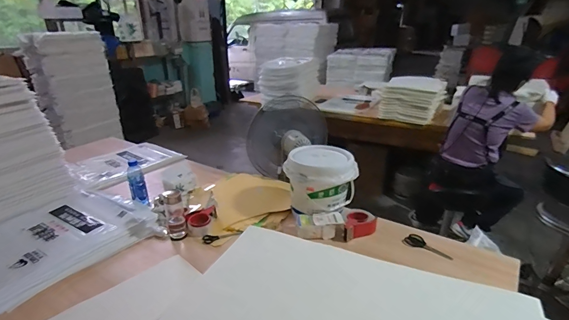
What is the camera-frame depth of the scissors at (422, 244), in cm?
116.9
